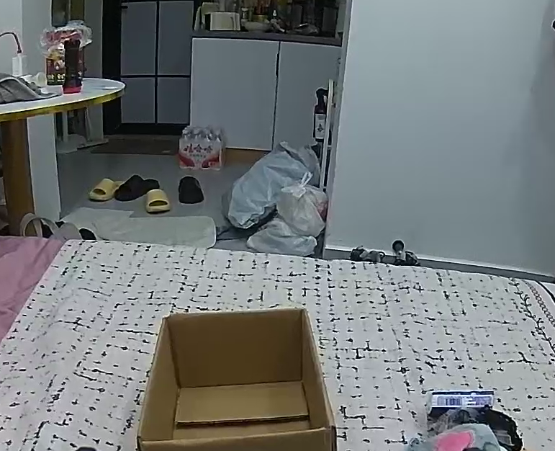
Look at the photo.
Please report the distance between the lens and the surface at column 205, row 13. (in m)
Roughly 3.007m.
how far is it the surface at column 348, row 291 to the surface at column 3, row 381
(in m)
Roughly 0.524m.
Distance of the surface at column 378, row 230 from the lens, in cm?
Roughly 189.7cm.
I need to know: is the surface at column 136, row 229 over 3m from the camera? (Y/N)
N.
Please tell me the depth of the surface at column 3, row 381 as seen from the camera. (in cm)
Roughly 57.9cm.
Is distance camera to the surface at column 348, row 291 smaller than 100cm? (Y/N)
Y.
